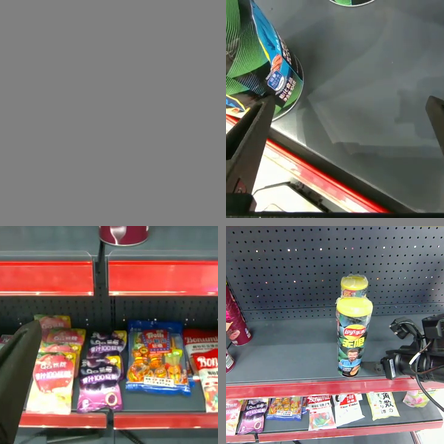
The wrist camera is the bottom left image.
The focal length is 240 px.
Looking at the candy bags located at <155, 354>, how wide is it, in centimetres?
It's about 15.4 cm across.

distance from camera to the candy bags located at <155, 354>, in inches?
Looks like 25.9 in.

